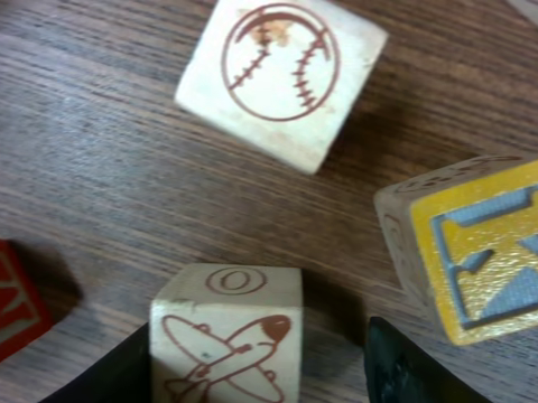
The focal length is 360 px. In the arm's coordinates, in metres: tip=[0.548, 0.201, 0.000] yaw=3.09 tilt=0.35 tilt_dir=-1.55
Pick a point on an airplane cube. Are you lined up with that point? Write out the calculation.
Airplane cube: at (229, 337)
Where the gripper would land: (268, 333)
Offset right in the picture ≈ -0.008 m
Offset up in the picture ≈ 0.010 m
Picture right, in the arm's axes = (cos(yaw), sin(yaw)) = (cos(3.09), sin(3.09)) = (-0.999, 0.052)
Picture up, in the arm's axes = (-sin(yaw), cos(yaw)) = (-0.052, -0.999)
Move = offset right × picture right + offset up × picture up = -0.008 × (-0.999, 0.052) + 0.010 × (-0.052, -0.999) = (0.007, -0.010) m
New position = tip + move = (0.548, 0.201) + (0.007, -0.010) = (0.555, 0.191) m
Distance to move = √(0.007² + (-0.010)²) = 0.012 m
Lined up (within 0.02 m)? 0.012 < 0.02, so yes
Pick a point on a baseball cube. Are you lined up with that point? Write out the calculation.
Baseball cube: at (283, 67)
Where the gripper would land: (268, 333)
Offset right in the picture ≈ 0.003 m
Offset up in the picture ≈ 0.061 m
Picture right, in the arm's axes = (cos(yaw), sin(yaw)) = (cos(3.09), sin(3.09)) = (-0.999, 0.052)
Picture up, in the arm's axes = (-sin(yaw), cos(yaw)) = (-0.052, -0.999)
Move = offset right × picture right + offset up × picture up = 0.003 × (-0.999, 0.052) + 0.061 × (-0.052, -0.999) = (-0.006, -0.061) m
New position = tip + move = (0.548, 0.201) + (-0.006, -0.061) = (0.542, 0.140) m
Distance to move = √((-0.006)² + (-0.061)²) = 0.061 m
Lined up (within 0.02 m)? 0.061 ≥ 0.02, so no
